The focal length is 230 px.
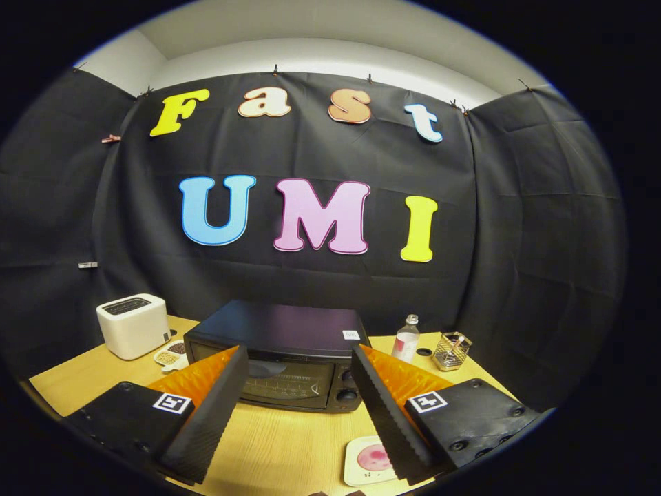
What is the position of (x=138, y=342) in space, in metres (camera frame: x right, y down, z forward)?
(-0.467, 0.269, 0.355)

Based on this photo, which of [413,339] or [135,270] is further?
[135,270]

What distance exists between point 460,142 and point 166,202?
4.764 ft

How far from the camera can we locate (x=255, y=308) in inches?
18.13

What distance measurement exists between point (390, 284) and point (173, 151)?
112.1 centimetres

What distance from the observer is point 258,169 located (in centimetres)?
77.9

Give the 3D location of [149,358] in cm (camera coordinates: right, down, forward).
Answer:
(-45.1, 32.6, 36.8)

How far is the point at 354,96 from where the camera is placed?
0.844 metres

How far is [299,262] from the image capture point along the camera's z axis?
812 mm

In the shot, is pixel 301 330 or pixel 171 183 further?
pixel 171 183

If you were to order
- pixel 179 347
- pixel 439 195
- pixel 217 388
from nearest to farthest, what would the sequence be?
1. pixel 217 388
2. pixel 179 347
3. pixel 439 195

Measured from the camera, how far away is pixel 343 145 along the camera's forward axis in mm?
834

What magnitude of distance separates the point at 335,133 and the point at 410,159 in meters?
0.348

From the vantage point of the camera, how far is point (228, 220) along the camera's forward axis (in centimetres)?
76.2

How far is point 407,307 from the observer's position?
2.948ft

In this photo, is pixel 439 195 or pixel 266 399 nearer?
pixel 266 399

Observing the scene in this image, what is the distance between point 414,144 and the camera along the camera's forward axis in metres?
0.892

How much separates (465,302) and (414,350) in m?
0.657

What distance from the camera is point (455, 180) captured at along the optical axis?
3.066 ft

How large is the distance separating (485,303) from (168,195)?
59.14 inches

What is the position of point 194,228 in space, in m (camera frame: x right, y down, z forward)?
(-0.507, -0.091, 0.737)

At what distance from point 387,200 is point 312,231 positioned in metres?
0.334

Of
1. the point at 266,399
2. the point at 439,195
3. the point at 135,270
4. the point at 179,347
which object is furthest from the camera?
the point at 439,195
